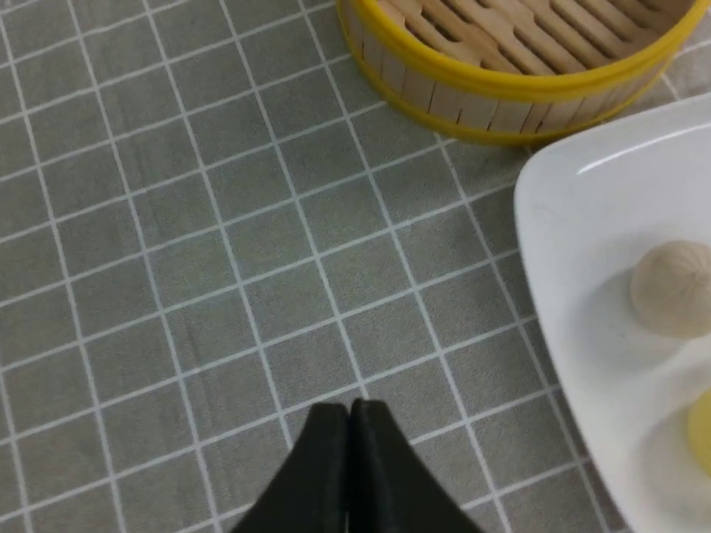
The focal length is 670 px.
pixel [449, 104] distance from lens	37.9 cm
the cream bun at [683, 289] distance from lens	35.9 cm
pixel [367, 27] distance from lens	37.3 cm
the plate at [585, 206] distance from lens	40.7 cm
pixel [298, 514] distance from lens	7.9 cm
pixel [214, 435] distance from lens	36.6 cm
